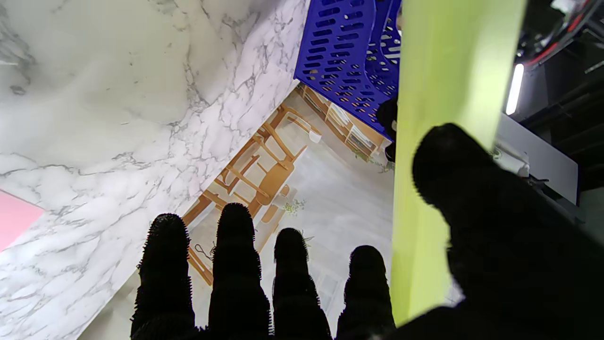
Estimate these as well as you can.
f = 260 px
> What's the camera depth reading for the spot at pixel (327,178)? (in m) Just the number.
0.860
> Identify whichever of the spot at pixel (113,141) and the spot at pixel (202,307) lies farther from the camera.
spot at pixel (202,307)
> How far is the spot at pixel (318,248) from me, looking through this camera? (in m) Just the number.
0.703
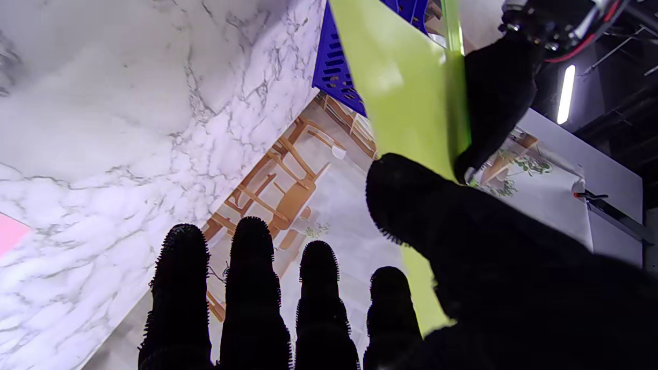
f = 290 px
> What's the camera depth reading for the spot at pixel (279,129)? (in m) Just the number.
0.626
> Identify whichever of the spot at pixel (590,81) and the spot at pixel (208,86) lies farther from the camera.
spot at pixel (590,81)
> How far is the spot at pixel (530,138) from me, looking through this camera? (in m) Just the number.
1.291
